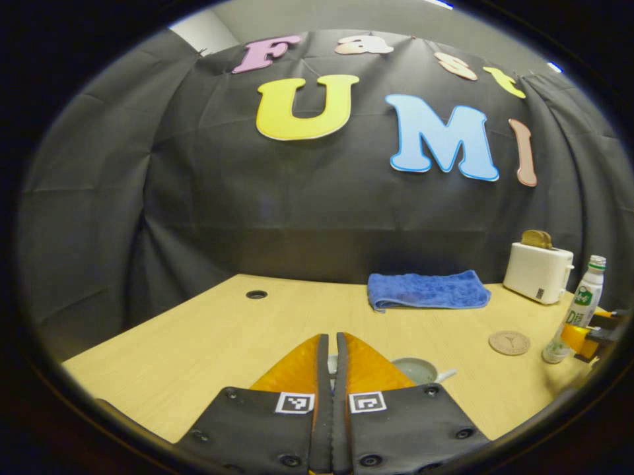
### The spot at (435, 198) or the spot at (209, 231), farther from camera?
The spot at (209, 231).

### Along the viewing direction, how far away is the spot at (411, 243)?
Roughly 574 mm.

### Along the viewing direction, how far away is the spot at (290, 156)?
Roughly 595 mm.

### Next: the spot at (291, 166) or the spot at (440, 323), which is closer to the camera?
The spot at (440, 323).

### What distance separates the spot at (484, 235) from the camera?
Roughly 516 mm.

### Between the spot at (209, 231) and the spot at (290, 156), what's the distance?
Roughly 395 mm.

